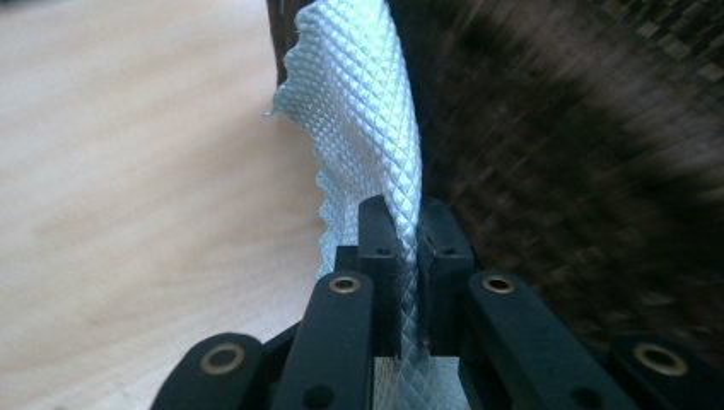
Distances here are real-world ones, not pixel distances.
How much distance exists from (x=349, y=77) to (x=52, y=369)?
0.522 feet

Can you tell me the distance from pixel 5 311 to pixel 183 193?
0.083m

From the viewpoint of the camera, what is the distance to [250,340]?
61mm

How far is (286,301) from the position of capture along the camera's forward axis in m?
0.163

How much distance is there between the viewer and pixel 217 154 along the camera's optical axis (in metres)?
0.200

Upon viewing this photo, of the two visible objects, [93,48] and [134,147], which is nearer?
[134,147]

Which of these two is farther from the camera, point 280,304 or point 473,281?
point 280,304

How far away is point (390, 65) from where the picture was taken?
9.7 cm

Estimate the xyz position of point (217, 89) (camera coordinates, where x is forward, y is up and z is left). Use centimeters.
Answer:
(22.4, 7.0, 8.8)

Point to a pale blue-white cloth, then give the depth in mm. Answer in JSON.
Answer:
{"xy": [367, 111], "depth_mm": 96}

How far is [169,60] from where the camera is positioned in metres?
0.234

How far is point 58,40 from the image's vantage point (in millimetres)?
237

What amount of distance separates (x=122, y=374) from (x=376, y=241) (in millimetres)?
129

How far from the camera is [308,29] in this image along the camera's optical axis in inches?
4.28

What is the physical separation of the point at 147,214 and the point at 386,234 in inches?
5.66

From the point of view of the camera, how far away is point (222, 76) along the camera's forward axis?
0.754 feet

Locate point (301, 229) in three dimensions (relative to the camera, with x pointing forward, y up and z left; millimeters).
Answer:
(181, -12, 30)

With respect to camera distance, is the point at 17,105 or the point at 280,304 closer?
the point at 280,304
